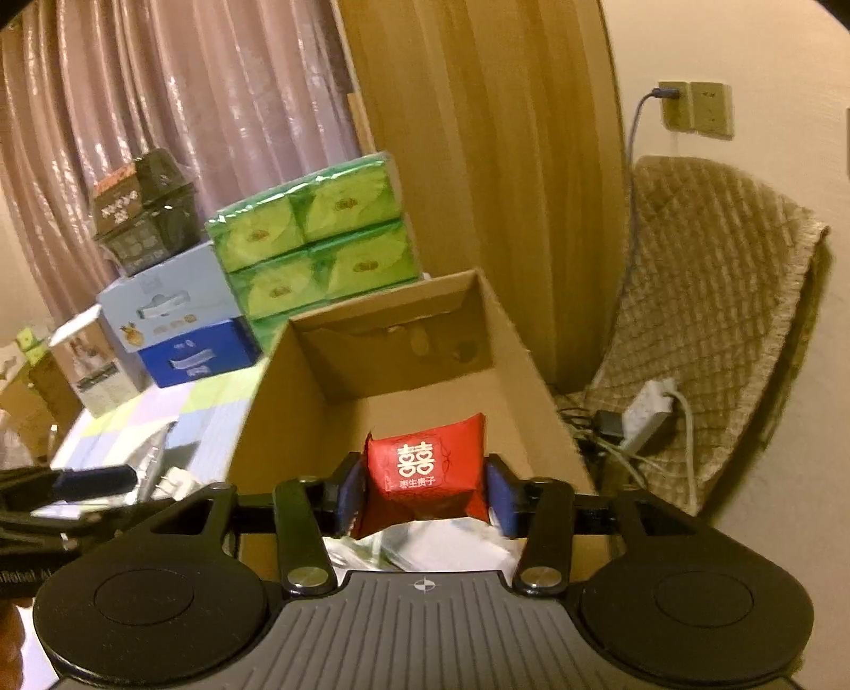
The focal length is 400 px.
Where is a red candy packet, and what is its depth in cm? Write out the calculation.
Position in the image: (426, 475)
Edge pixels: (413, 433), (424, 519)
Span in the image = sqrt((424 - 413)^2 + (519 - 433)^2) = 87 px
True span: about 3.0 cm
Distance = focal length * true span / span in the image = 400 * 3.0 / 87 = 13.8 cm
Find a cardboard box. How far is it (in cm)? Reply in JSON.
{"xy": [181, 295], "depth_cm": 52.2}
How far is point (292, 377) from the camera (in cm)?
38.2
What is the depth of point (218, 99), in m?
1.10
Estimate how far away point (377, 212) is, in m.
0.47
